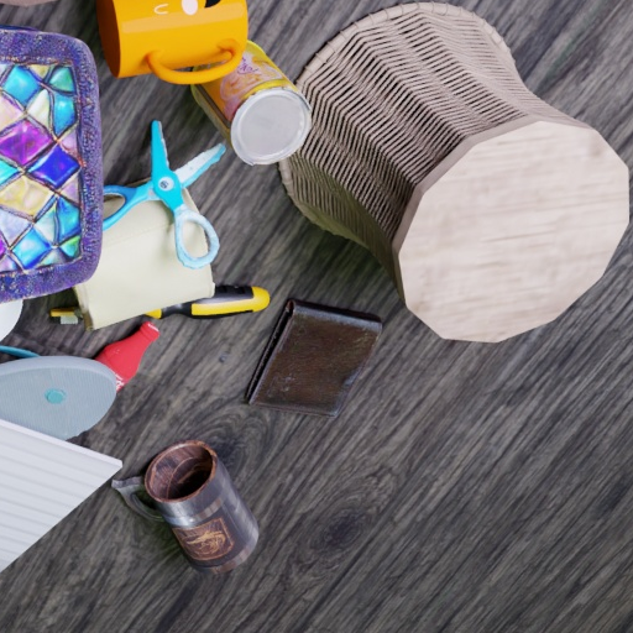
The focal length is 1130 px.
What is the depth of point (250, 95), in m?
0.85
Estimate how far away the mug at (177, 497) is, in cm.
110.4
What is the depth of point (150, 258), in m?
0.90
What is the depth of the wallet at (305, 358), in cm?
108.1
